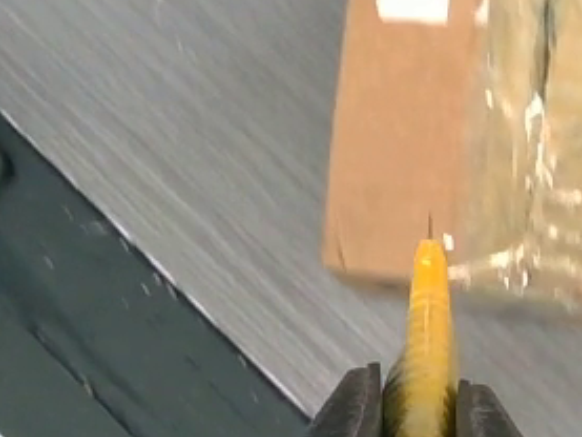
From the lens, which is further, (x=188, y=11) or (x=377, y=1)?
(x=188, y=11)

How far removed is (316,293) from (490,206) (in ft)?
0.401

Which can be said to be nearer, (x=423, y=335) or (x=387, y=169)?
(x=423, y=335)

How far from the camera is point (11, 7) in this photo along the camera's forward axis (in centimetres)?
43.5

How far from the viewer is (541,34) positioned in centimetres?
28.9

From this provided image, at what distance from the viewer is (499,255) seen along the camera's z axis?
276 millimetres

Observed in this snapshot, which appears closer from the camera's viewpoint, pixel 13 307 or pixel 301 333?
pixel 301 333

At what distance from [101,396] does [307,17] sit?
20.1 cm

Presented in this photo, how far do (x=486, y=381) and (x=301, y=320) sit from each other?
0.291 ft

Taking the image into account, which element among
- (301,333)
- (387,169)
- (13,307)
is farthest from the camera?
(13,307)

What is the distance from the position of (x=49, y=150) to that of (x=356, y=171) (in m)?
0.186

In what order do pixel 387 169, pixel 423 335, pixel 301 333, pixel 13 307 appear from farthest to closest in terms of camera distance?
pixel 13 307, pixel 301 333, pixel 387 169, pixel 423 335

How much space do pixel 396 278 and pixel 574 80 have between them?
9.4 centimetres

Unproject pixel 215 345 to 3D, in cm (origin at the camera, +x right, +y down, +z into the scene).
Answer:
(-3.4, 5.9, 38.5)

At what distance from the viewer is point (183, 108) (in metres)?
0.409

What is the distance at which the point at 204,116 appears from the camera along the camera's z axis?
1.333 feet

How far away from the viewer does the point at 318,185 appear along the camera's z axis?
390 millimetres

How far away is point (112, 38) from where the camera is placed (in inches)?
16.63

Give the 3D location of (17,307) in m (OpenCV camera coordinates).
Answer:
(-0.124, 0.042, 0.403)

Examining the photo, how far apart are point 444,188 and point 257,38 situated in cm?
16.0

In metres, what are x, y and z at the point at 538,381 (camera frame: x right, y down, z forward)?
(0.111, 0.073, 0.353)

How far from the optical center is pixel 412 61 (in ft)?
0.970

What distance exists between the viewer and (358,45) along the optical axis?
30.0cm
